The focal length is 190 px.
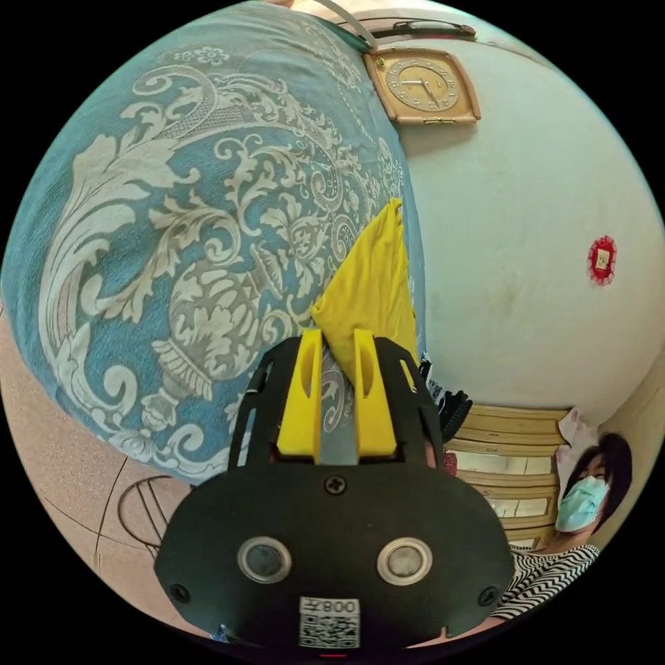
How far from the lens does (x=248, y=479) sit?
47 millimetres

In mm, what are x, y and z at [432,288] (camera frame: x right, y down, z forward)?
(577, -304, 1057)

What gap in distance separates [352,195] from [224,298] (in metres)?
0.261

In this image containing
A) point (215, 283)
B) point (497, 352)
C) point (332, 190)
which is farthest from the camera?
point (497, 352)

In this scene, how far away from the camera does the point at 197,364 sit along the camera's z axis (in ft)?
0.332

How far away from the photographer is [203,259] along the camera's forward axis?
0.102 metres

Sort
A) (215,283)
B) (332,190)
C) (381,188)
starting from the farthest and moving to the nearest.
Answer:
(381,188) → (332,190) → (215,283)

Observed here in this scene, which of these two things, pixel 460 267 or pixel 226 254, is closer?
pixel 226 254

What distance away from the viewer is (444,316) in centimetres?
115.2

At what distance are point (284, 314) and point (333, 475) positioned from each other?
0.467 ft

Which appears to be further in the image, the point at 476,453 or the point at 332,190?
the point at 476,453

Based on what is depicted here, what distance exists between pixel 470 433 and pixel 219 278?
2.267 meters

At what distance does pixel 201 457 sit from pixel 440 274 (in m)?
1.195

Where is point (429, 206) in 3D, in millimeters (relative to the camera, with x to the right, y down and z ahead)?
(450, -638, 740)

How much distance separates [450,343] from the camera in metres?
1.279

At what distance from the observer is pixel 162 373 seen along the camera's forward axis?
0.081m

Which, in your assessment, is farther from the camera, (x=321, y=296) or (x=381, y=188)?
(x=381, y=188)

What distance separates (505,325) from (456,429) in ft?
2.653

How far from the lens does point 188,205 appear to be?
82 mm

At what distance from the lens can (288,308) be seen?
0.567ft

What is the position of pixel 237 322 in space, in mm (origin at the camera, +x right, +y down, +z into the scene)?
(-70, -12, 128)

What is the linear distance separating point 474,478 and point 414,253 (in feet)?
6.994

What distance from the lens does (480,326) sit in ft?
3.520
